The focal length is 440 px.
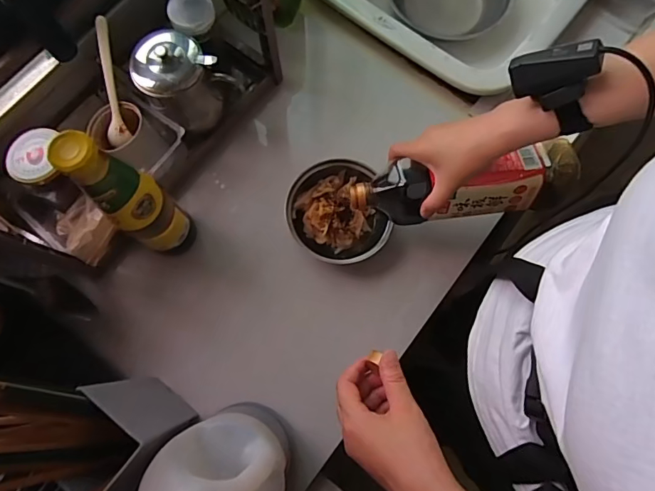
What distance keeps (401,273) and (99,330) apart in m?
0.404

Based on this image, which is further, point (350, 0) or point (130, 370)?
point (350, 0)

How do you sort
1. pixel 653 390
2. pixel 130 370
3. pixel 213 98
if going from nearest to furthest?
pixel 653 390, pixel 130 370, pixel 213 98

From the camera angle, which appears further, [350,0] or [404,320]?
[350,0]

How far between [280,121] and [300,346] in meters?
0.338

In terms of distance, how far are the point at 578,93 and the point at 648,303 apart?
242 millimetres

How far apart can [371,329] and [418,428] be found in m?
0.254

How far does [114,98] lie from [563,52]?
50.9 cm

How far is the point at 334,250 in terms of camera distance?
0.607 m

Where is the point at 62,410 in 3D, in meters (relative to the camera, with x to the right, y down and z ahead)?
(-0.223, 0.139, 0.373)

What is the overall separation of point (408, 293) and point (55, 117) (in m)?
0.530

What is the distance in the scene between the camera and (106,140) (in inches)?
23.31

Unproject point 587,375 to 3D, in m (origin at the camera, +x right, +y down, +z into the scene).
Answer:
(0.136, 0.068, 0.232)

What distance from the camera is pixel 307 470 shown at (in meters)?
0.552

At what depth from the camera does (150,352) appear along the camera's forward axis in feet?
1.879

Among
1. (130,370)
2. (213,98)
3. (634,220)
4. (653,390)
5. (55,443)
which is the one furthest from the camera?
(213,98)

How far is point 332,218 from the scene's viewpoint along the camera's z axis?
58.4 centimetres

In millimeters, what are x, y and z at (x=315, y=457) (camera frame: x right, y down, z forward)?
(-15, 265, 556)

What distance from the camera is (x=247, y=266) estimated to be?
616 mm

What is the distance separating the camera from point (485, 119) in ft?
1.457

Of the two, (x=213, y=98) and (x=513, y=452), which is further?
(x=213, y=98)

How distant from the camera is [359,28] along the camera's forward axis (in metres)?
0.698

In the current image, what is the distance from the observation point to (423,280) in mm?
614
